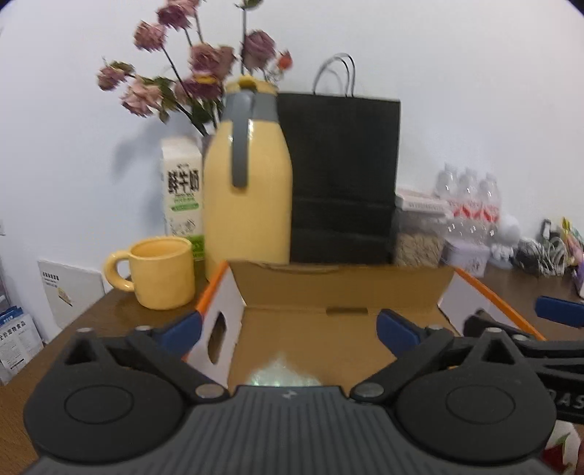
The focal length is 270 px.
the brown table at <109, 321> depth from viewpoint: 291 millimetres.
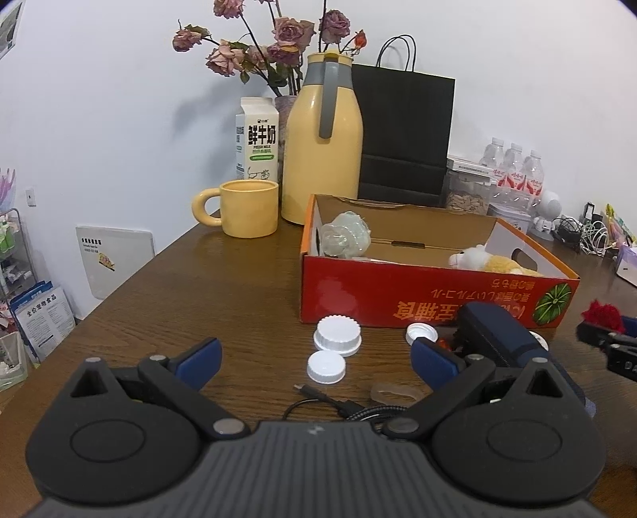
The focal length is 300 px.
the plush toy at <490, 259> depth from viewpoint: 304 millimetres.
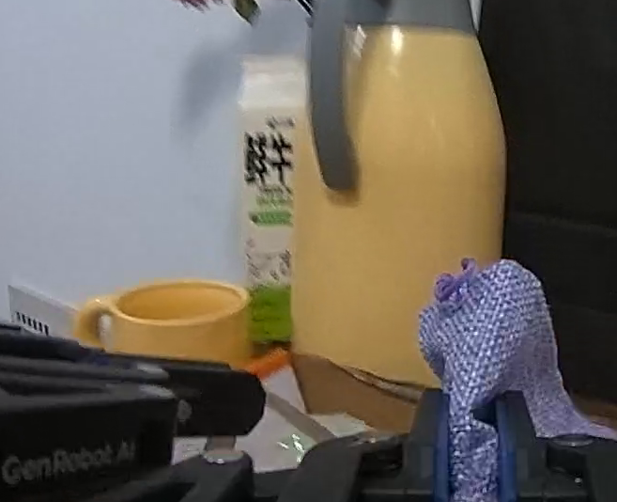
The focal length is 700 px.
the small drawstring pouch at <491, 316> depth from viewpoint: 137 millimetres.
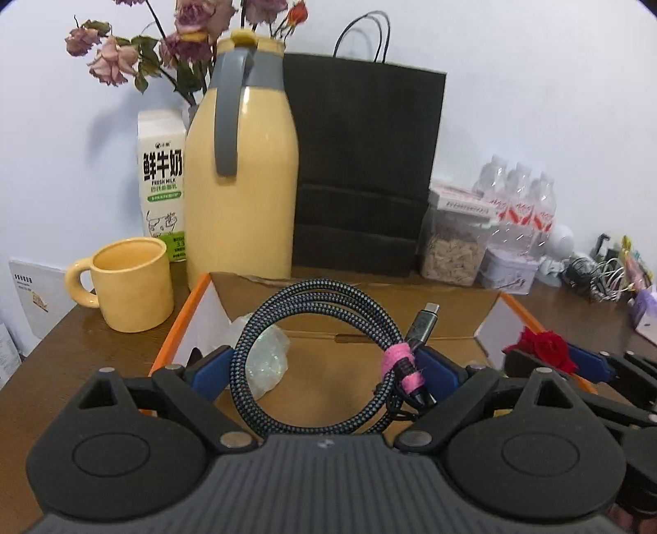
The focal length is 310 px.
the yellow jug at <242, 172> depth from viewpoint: 283 millimetres.
